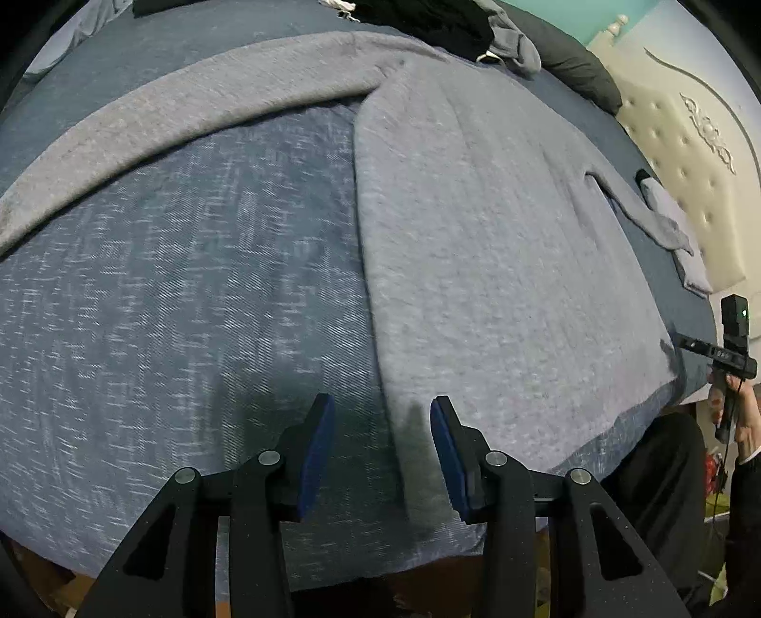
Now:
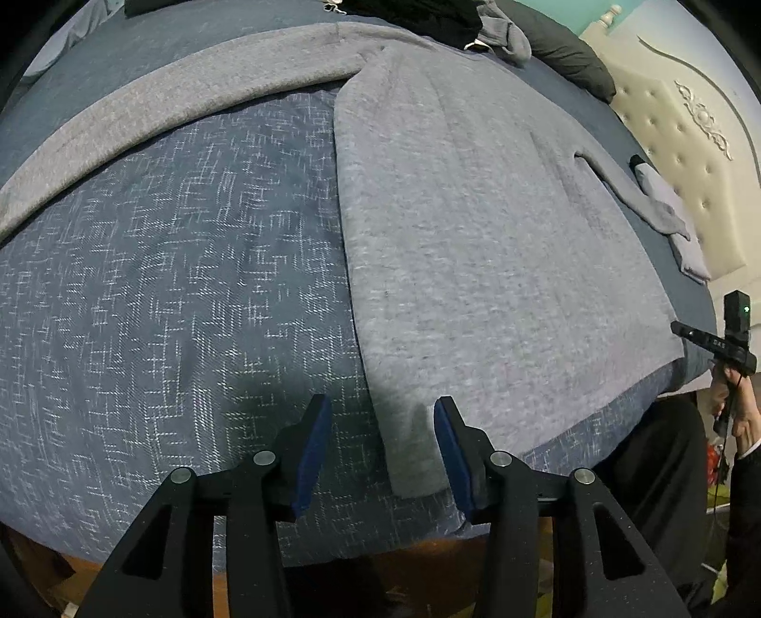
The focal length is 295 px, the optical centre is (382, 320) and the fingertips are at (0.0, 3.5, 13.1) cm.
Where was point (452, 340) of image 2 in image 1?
[462, 375]
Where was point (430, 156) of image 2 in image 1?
[448, 178]
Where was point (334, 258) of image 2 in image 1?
[360, 290]
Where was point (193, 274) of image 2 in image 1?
[217, 305]
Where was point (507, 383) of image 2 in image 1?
[515, 415]
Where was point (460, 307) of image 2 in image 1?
[472, 340]
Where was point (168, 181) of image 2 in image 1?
[184, 200]
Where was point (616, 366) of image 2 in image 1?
[619, 392]
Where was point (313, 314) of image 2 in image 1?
[342, 349]
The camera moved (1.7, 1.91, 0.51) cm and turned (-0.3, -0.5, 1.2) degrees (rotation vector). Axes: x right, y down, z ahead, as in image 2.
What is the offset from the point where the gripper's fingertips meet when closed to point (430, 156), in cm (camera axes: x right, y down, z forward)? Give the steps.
In image 1: (448, 178)
Lens distortion: too large to triangulate
Depth by eye ≈ 23.5 cm
Right of the camera ≈ 4.3 cm
Down from the camera ≈ -14.9 cm
Offset = (right, down, depth) - fingertips = (4.3, -14.9, 23.5) - (0.0, 3.5, 13.1) = (4.3, -18.4, 10.4) cm
Is that point where the fingertips would close? no
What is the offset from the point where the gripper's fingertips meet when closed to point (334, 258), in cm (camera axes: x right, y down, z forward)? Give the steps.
In image 1: (360, 290)
Lens distortion: small
Without the rotation = (360, 290) rotated by (0.3, 0.5, -1.2) degrees = (362, 289)
Parallax in y = 289 - 258 = 31 px
Pixels from centre = 289 - 320 = -31 px
Depth = (focal length * move down - pixels from centre * move ahead) / parallax = (295 * 1.91 - (-31) * 0.51) / 31 = (563.45 - (-15.81)) / 31 = 579.26 / 31 = 18.7 cm
Right of the camera = (x - centre x) * depth / focal length = (334 - 382) * 18.7 / 295 = -3.0 cm
Down from the camera = (y - centre y) * depth / focal length = (258 - 320) * 18.7 / 295 = -3.9 cm
Offset = (right, down, depth) - fingertips = (-3.0, -3.9, 18.7) - (0.0, 3.5, 13.1) = (-3.0, -7.4, 5.6) cm
Is that point where the fingertips would close? no
